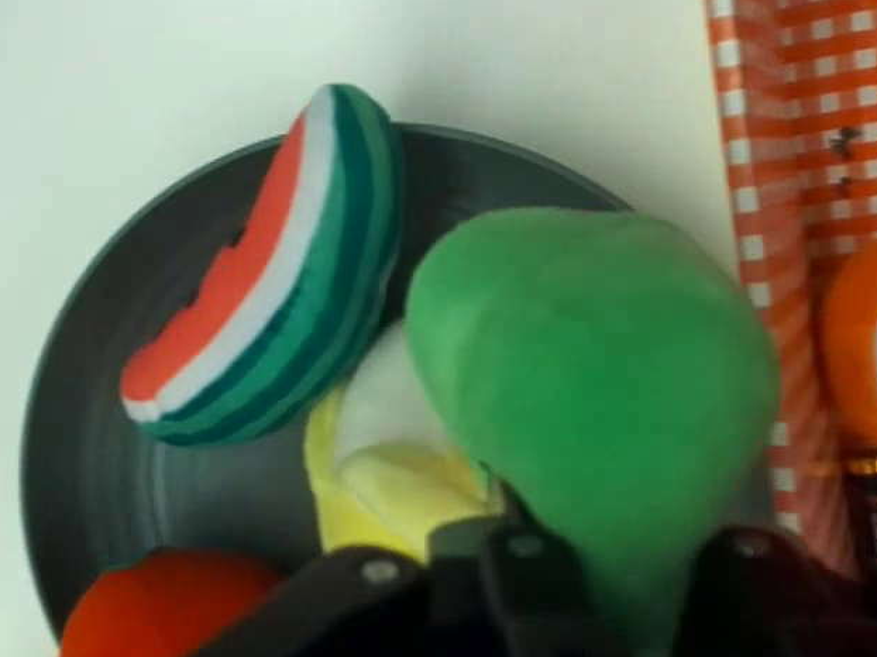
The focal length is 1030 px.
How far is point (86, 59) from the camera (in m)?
0.36
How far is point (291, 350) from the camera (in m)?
0.29
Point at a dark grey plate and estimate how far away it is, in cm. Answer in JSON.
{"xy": [126, 495], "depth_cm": 38.0}
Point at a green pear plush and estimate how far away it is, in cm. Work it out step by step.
Location: (595, 361)
Endpoints: (509, 485), (738, 287)
Size in the image = √((738 − 509)² + (485 − 287)²) = 303 px
Physical size ≈ 4.2 cm
Distance from the camera = focal length × physical size / size in the image = 1030 × 4.2 / 303 = 14.3 cm
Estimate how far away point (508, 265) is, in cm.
15.1
